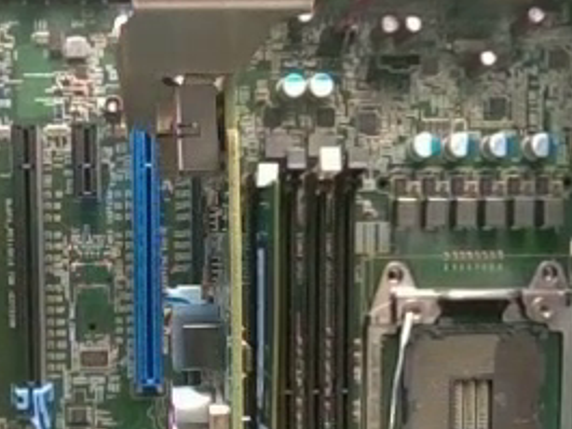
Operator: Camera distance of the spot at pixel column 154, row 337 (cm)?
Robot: 28.8 centimeters
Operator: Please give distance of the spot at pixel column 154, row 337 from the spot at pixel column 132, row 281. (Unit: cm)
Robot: 2.1 centimeters
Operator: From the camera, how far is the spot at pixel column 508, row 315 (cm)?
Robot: 31.7 centimeters
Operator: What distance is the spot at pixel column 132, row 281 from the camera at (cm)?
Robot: 29.4 centimeters
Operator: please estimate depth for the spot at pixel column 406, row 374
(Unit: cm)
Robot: 30.8 centimeters
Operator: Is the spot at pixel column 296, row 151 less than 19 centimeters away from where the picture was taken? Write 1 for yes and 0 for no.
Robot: 0
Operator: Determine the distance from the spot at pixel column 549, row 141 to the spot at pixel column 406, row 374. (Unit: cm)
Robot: 9.4 centimeters
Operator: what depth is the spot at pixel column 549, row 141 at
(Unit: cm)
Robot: 31.6 centimeters
